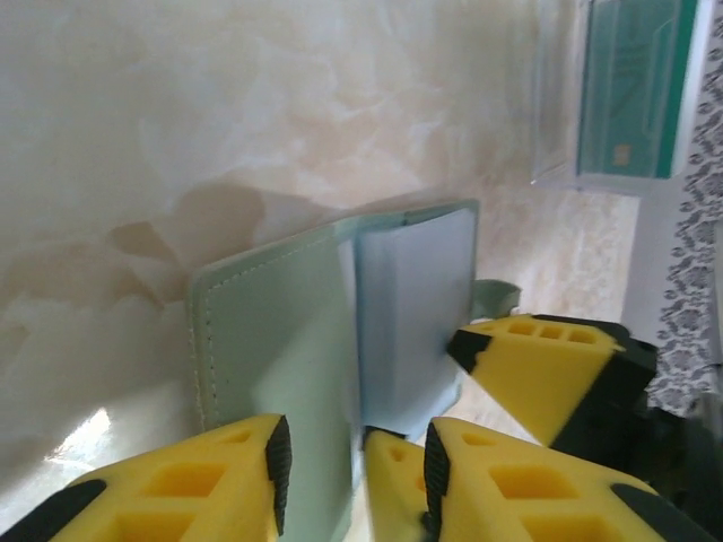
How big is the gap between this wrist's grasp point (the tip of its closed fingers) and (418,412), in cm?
10.1

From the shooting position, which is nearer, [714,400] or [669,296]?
[714,400]

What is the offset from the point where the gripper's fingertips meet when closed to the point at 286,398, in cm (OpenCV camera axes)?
(-2.1, 0.2, 3.8)

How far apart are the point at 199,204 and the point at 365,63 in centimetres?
7.3

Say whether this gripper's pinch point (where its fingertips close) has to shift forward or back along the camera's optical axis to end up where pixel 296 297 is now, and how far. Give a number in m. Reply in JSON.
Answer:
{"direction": "forward", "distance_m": 0.035}

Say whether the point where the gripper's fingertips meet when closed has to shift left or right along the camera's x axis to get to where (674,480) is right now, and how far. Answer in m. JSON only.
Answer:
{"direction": "right", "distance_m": 0.087}

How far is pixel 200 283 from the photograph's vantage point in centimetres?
10.3

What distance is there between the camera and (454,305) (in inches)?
7.97

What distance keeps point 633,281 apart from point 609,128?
46.8 centimetres

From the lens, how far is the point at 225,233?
0.113 m

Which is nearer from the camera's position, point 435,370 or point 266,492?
point 266,492

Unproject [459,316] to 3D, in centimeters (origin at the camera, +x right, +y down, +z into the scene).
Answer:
(4.9, 2.0, 20.8)

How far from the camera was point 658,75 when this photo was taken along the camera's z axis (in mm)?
215

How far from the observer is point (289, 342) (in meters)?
0.129

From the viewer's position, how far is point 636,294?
0.619 m

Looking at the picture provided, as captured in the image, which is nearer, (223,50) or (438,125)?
(223,50)

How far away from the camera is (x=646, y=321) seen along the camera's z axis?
24.36 inches

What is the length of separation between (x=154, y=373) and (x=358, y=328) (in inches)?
2.89

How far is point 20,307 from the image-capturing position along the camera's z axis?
82mm

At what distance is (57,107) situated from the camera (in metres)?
0.081

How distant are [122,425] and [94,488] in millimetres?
43

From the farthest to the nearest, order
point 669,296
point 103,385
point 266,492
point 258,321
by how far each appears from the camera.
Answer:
1. point 669,296
2. point 258,321
3. point 103,385
4. point 266,492

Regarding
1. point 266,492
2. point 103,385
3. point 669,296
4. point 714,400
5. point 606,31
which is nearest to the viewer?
point 266,492

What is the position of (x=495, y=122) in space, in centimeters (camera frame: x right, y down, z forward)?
(6.8, -7.4, 21.4)

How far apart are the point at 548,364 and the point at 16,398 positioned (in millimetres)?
171

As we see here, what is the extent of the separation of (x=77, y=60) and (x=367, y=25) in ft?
0.288

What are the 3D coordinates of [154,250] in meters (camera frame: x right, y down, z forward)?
(-0.045, -0.006, 0.099)
